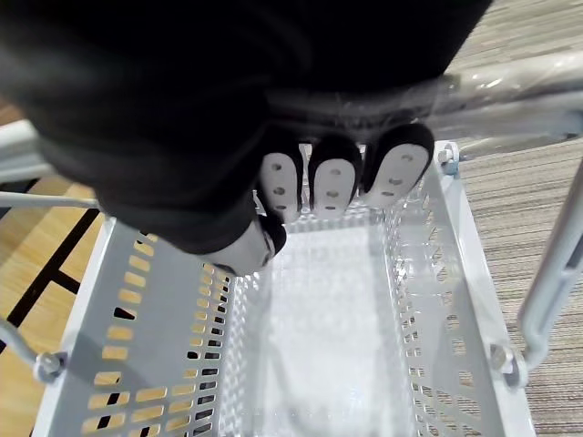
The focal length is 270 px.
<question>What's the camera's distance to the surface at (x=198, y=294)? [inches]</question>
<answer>12.1 in.</answer>
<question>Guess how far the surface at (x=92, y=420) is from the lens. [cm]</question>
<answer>16.0 cm or so.</answer>
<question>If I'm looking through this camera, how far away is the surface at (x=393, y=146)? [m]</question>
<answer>Approximately 0.070 m.</answer>
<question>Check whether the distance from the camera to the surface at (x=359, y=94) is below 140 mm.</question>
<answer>Yes</answer>
